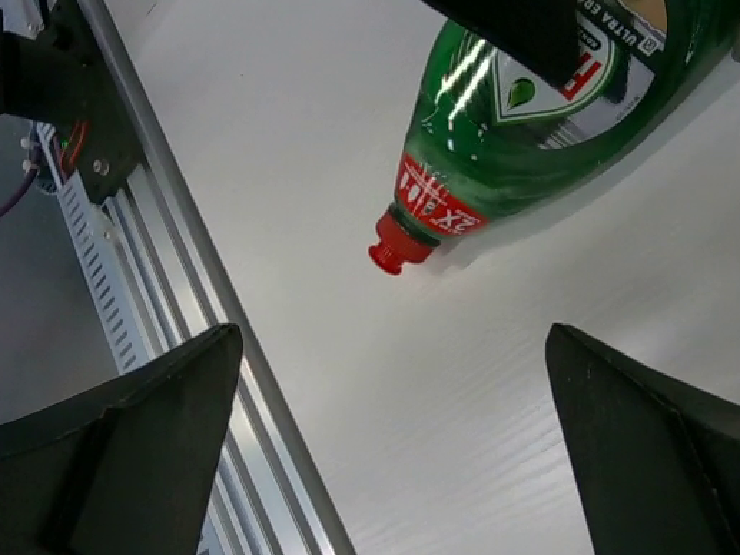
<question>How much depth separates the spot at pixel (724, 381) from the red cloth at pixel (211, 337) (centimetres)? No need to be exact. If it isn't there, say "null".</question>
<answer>null</answer>
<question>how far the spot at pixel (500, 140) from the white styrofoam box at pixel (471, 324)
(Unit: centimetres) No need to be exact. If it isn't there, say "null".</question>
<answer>null</answer>
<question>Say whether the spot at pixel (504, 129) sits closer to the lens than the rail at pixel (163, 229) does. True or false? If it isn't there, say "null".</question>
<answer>True</answer>
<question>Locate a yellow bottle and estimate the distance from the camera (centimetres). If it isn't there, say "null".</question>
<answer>null</answer>
